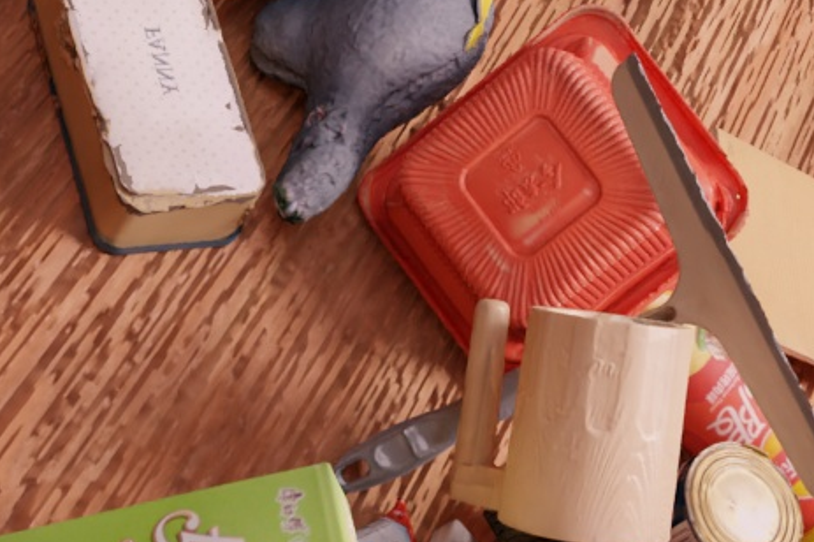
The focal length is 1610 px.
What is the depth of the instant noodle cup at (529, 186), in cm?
88.5
